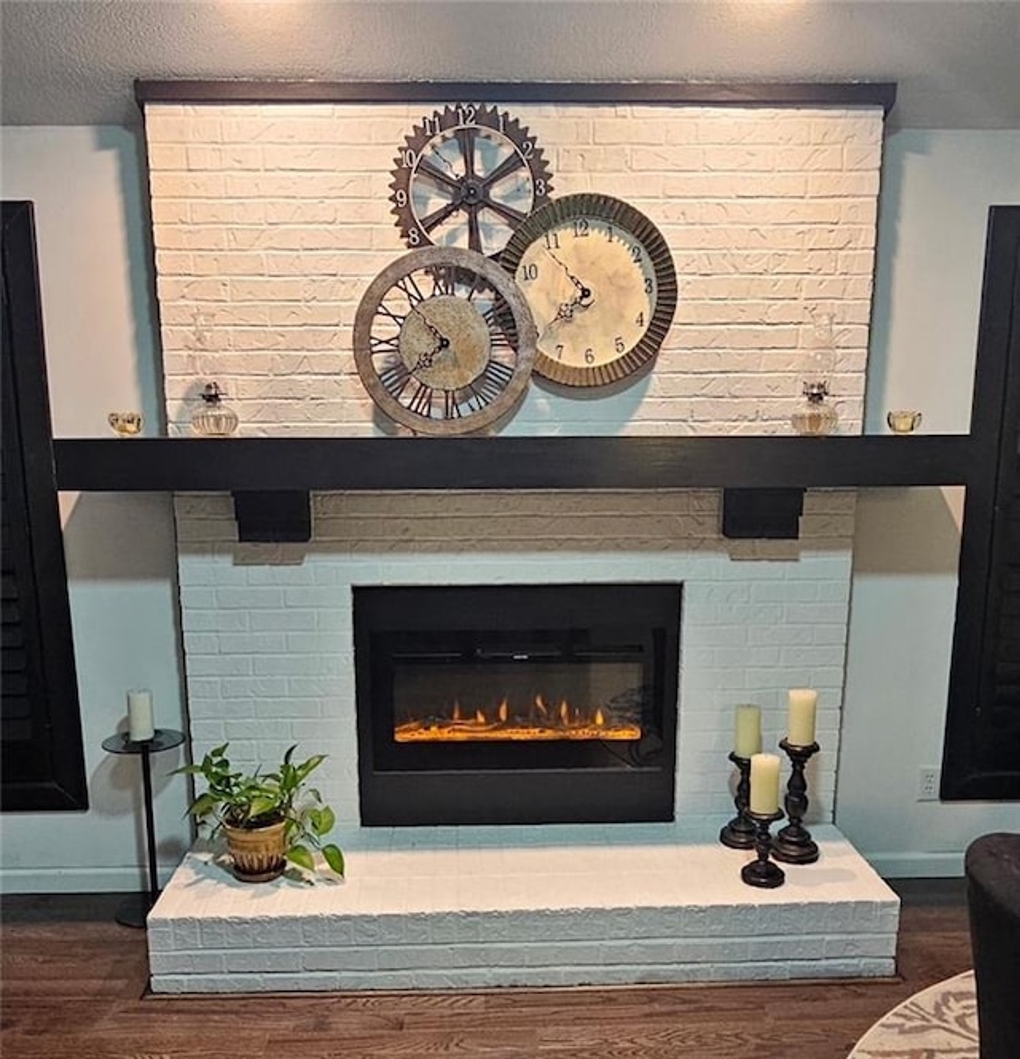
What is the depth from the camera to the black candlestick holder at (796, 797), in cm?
272.3
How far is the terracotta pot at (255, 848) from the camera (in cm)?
258.0
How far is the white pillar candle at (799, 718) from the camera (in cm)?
265.2
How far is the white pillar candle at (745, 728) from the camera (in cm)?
275.0
